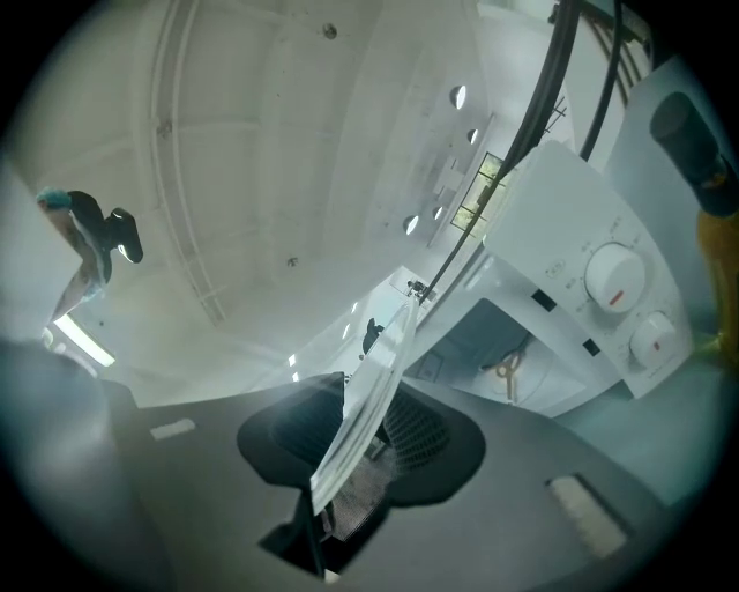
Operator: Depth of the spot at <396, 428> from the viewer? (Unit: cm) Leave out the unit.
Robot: 8.8
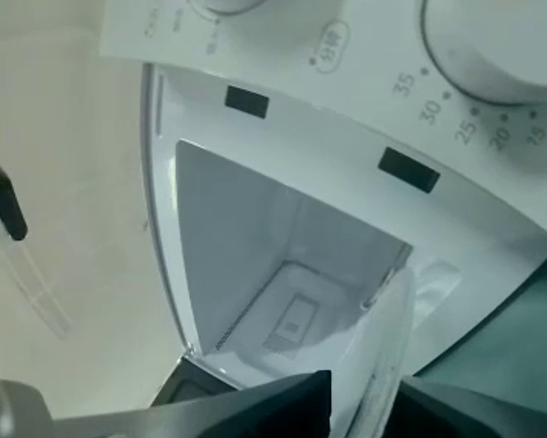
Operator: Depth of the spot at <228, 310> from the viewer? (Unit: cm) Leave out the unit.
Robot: 31.7
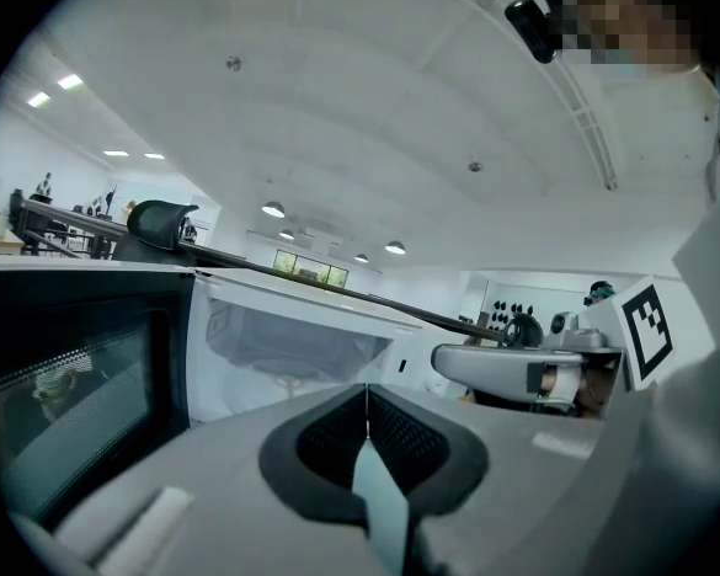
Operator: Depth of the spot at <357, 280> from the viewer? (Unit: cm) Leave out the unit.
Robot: 544.8
